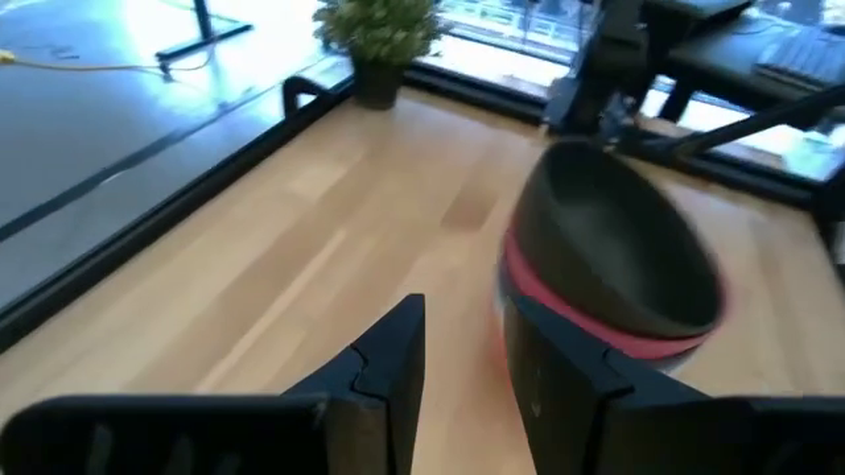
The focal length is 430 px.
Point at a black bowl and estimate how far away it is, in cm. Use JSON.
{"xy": [614, 255], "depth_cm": 33.7}
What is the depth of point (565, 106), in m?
0.677
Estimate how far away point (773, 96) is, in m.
0.758
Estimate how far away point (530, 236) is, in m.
0.269
